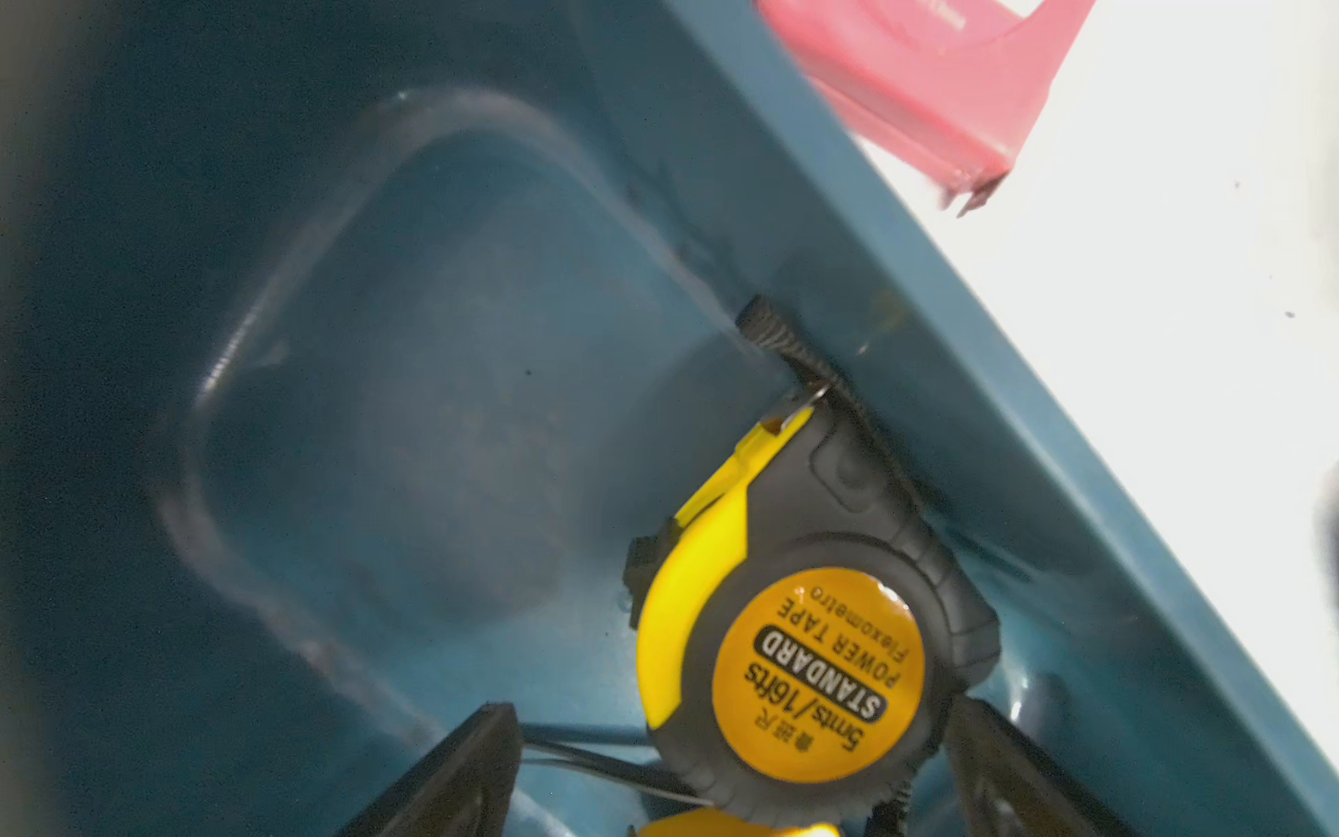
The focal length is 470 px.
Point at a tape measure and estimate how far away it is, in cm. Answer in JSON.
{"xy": [816, 626], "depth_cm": 8.3}
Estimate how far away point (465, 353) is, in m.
0.12
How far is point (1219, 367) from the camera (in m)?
0.12
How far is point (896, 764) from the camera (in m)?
0.09
